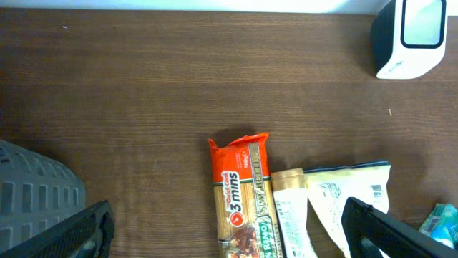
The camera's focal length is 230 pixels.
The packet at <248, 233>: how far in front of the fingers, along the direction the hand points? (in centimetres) 14.7
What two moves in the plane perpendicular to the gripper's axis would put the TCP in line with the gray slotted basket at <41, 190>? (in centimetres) 19.1 left / 8.6 down
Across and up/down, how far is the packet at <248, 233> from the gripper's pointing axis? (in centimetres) 2.6 right / 19.0 down
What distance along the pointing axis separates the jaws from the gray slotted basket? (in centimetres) 11.2
